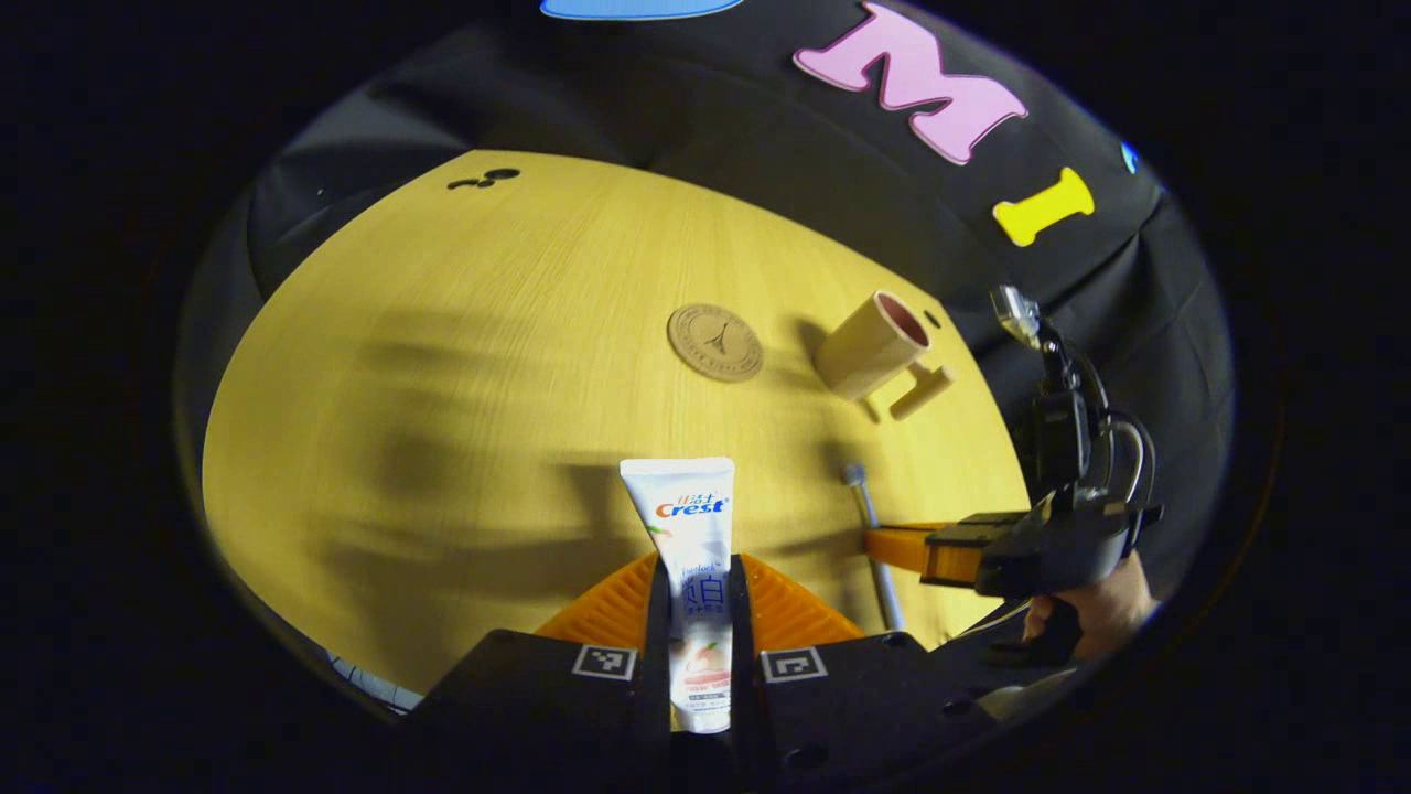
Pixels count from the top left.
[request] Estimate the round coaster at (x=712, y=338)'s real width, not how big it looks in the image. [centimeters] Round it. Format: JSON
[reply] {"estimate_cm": 10}
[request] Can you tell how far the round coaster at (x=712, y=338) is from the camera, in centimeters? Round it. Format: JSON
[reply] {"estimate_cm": 31}
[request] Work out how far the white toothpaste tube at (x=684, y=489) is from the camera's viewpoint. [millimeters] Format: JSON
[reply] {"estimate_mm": 111}
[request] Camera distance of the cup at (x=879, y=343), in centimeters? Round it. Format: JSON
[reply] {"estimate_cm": 28}
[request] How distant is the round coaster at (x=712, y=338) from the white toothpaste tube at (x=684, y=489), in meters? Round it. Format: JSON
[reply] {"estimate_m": 0.23}
